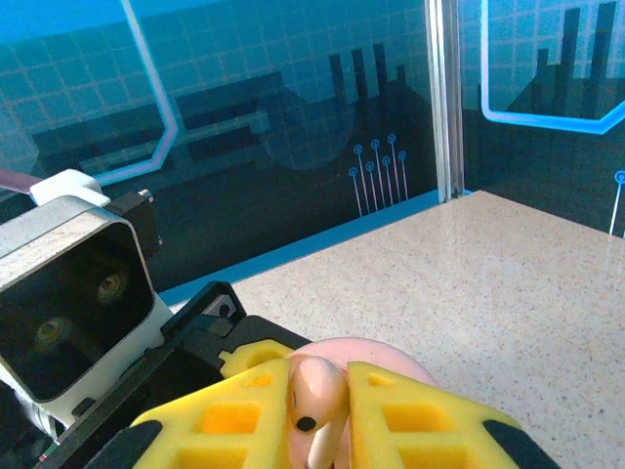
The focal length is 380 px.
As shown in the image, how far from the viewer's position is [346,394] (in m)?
0.086

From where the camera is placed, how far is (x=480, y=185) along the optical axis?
2.483 ft

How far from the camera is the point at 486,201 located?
2.330 feet

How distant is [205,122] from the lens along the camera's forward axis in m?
0.614

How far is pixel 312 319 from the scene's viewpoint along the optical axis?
51.1 centimetres

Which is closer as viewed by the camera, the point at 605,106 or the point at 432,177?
the point at 605,106

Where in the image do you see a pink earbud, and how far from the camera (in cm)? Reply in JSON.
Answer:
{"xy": [314, 387], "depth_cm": 8.3}

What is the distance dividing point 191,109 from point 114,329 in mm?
554

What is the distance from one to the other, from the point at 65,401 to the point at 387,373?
10.9cm

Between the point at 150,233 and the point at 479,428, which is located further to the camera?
the point at 150,233

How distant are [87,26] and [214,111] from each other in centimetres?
19.7

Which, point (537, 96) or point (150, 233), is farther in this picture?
point (537, 96)

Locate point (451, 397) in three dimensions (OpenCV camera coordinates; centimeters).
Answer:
(2.5, 2.9, 7.0)

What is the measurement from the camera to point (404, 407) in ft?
0.230

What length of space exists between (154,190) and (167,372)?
544 mm

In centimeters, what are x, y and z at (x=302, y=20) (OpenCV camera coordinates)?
(-1.9, -35.2, 61.2)

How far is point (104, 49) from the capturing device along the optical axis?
532 mm

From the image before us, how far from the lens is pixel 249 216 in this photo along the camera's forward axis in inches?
27.45
